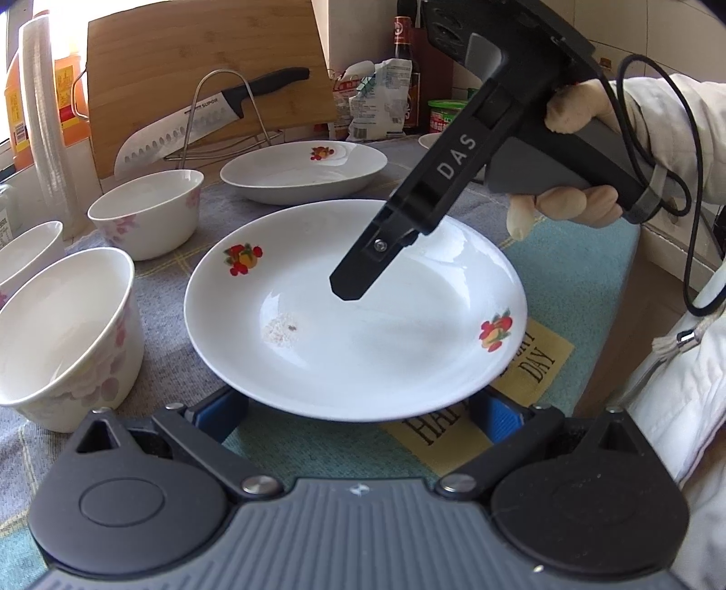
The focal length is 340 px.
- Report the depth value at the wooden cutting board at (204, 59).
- ~33.4 centimeters
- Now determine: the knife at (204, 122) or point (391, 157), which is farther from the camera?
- point (391, 157)
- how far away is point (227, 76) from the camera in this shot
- ~35.8 centimeters
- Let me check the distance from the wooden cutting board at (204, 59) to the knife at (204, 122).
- ~10.0 centimeters
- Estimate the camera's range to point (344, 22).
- ~48.0 centimeters
